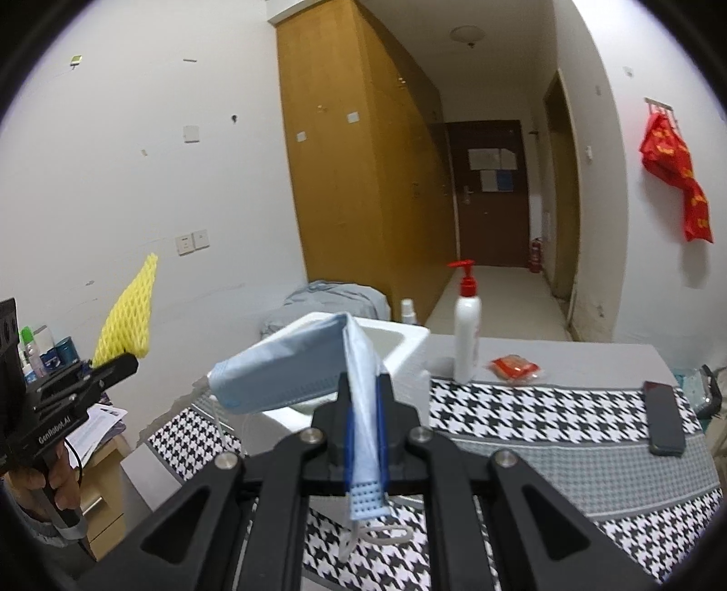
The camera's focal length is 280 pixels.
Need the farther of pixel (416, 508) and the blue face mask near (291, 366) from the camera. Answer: pixel (416, 508)
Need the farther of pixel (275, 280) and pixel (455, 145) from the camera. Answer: pixel (455, 145)
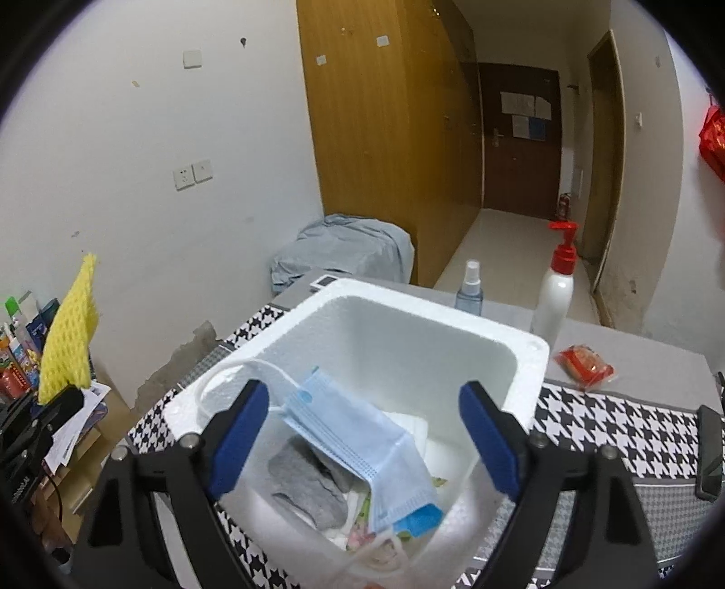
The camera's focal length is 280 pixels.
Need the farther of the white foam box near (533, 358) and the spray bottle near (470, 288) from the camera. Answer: spray bottle
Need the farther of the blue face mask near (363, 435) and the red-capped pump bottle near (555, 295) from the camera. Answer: red-capped pump bottle
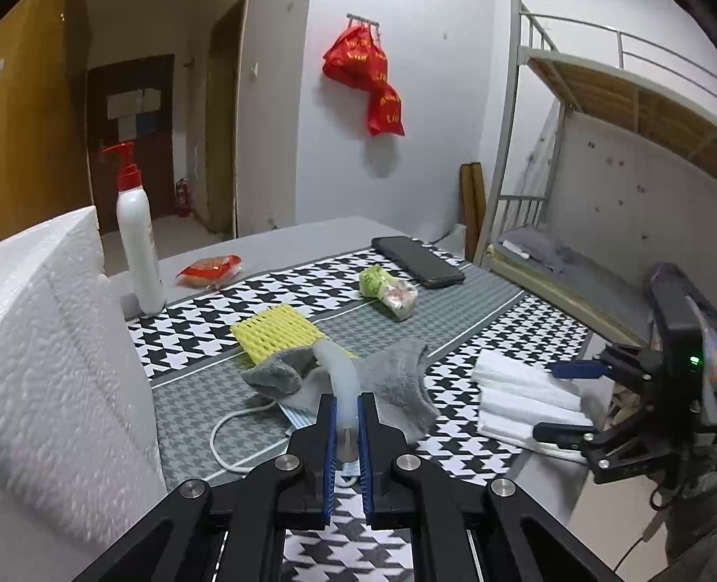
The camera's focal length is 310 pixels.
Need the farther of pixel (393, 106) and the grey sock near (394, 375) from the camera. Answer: pixel (393, 106)
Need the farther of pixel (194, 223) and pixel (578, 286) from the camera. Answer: pixel (194, 223)
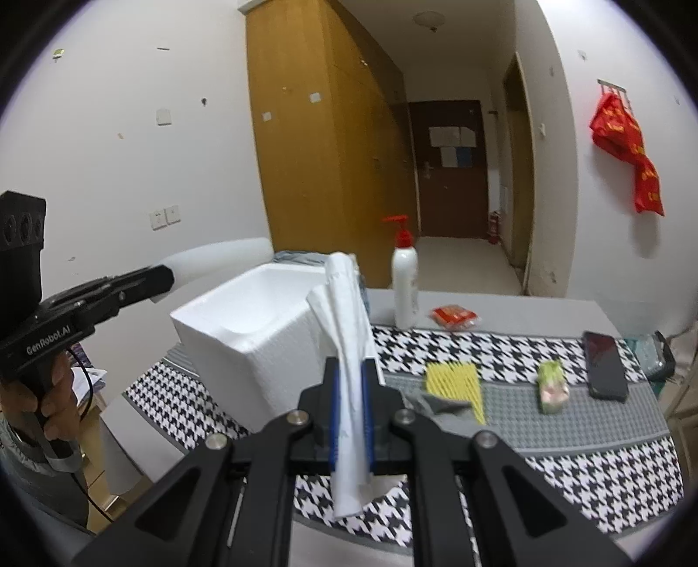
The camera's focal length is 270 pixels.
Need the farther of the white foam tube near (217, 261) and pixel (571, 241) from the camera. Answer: pixel (571, 241)
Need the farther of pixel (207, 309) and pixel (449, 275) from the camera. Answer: pixel (449, 275)
